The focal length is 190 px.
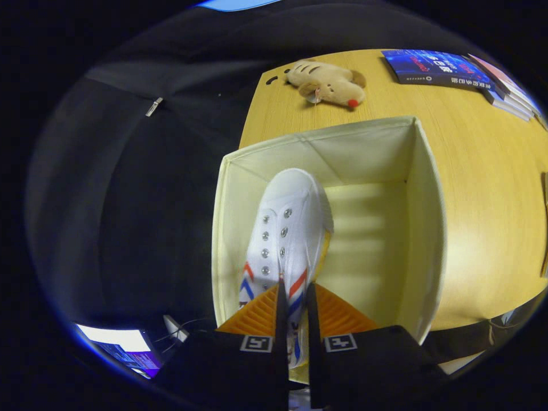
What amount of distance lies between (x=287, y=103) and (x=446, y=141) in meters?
0.390

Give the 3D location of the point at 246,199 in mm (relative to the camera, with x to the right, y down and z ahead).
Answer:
(-35, -9, 237)

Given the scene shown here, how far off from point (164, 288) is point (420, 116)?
969mm

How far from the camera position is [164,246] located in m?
0.625

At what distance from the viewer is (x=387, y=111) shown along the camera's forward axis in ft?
0.881

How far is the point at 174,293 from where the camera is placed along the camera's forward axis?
1.973ft

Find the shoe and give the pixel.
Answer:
(285, 228)

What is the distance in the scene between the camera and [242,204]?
0.232 meters

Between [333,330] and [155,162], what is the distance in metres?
0.802

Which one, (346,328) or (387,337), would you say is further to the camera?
(346,328)

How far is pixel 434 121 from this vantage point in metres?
0.208

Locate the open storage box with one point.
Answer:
(425, 228)

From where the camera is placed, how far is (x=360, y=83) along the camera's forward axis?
0.961 ft

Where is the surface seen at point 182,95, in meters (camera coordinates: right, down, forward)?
(-0.431, -0.562, 0.625)

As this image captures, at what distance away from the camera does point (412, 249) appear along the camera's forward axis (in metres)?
0.192

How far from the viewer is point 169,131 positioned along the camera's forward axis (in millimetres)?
668

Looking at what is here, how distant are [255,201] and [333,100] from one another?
279 millimetres

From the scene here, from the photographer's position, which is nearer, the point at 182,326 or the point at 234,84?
the point at 182,326

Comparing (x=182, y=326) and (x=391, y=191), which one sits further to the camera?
(x=182, y=326)
